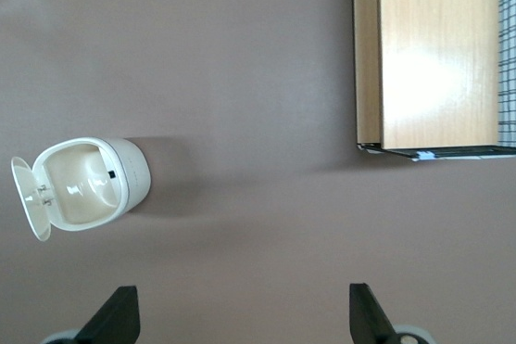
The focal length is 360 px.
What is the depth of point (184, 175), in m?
0.643
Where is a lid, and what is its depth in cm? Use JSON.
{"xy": [26, 199], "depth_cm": 44.9}
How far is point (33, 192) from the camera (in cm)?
48.3
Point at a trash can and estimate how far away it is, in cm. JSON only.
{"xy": [84, 183], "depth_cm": 56.1}
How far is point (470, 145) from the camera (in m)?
0.474
